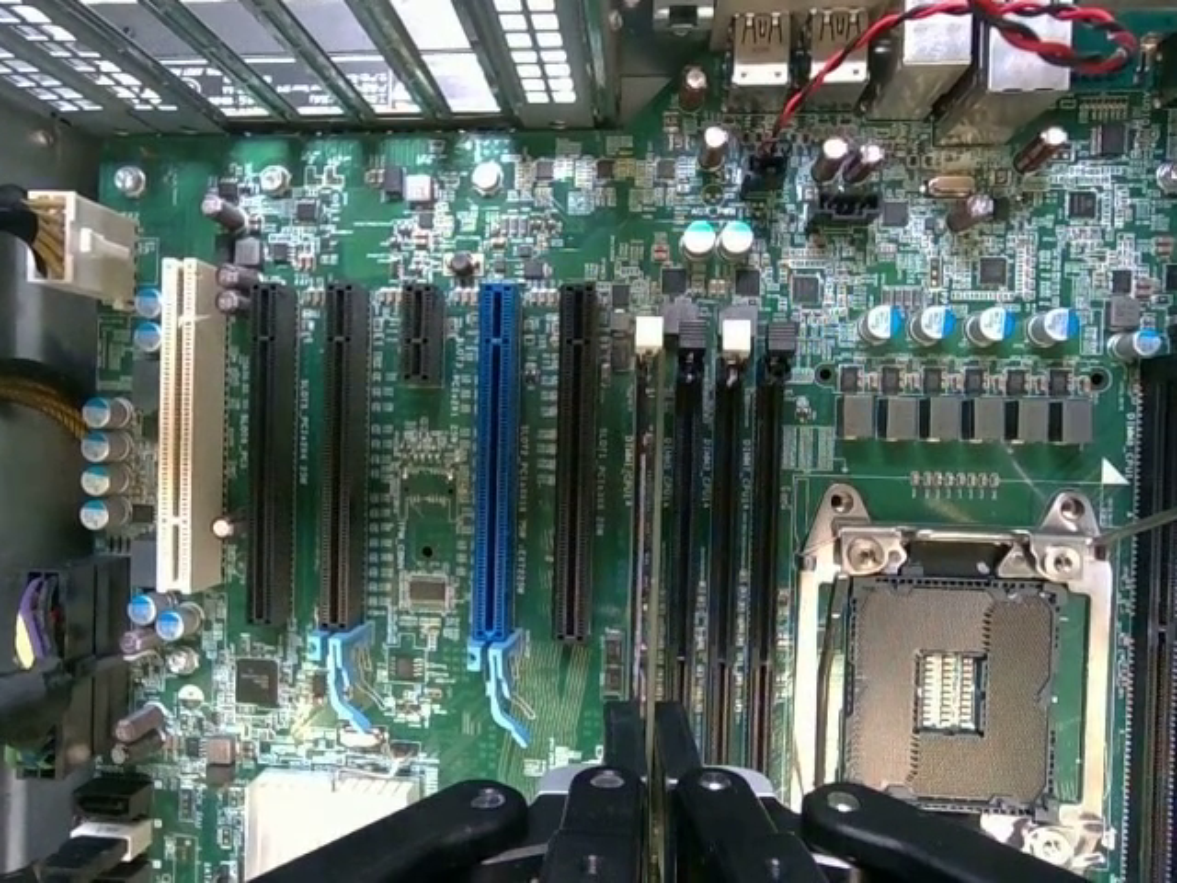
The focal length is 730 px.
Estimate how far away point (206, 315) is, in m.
0.186
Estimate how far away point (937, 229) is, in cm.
18.2
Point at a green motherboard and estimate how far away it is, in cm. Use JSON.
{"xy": [422, 552], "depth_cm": 19.4}
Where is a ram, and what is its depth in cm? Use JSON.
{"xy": [648, 534], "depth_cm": 18.7}
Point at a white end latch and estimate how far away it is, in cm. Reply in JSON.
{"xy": [648, 333], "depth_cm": 17.1}
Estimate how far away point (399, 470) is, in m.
0.195
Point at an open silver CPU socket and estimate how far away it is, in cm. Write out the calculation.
Pixel: (957, 681)
Endpoints: (794, 663), (1108, 677)
Size in the image = sqrt((1108 - 794)**2 + (677 - 663)**2) = 314 px
Real size ~ 7.8 cm
Depth = focal length * real size / size in the image = 730 * 7.8 / 314 = 18.1 cm
